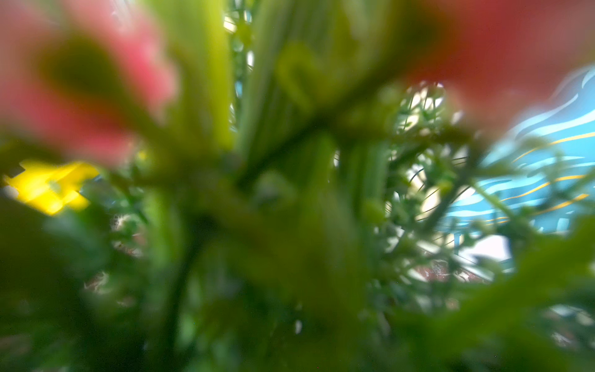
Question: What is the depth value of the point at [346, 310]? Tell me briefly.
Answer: From the lens, the point at [346, 310] is about 6.7 centimetres away.

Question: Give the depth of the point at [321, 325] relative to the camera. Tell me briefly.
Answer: Along the camera's viewing axis, the point at [321, 325] is 6.5 centimetres out.

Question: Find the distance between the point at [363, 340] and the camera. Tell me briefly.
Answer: The point at [363, 340] sits 6.5 centimetres from the camera.

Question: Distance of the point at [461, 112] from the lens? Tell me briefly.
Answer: Measured from the camera, the point at [461, 112] is 7.5 centimetres away.

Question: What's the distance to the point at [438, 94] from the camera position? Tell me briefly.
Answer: The point at [438, 94] appears at a camera distance of 7.4 centimetres.

